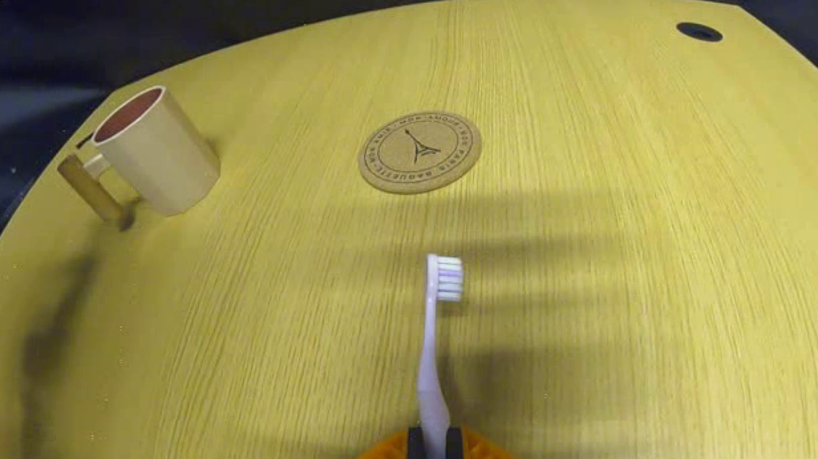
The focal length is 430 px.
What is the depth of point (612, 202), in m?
0.247
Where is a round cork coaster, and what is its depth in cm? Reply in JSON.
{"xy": [418, 155], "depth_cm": 30.4}
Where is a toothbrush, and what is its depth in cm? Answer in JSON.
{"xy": [442, 264], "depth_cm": 19.6}
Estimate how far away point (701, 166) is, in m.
0.246
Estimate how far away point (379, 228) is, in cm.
27.5
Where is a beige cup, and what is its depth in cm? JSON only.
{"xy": [146, 142], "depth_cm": 26.8}
